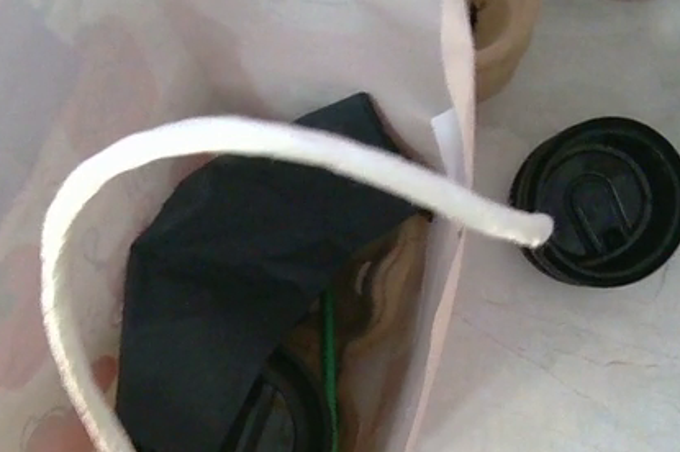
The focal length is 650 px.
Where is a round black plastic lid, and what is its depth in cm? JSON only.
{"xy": [608, 177], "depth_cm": 35.7}
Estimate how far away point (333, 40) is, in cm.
22.6
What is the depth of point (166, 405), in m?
0.269
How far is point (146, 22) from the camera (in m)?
0.221
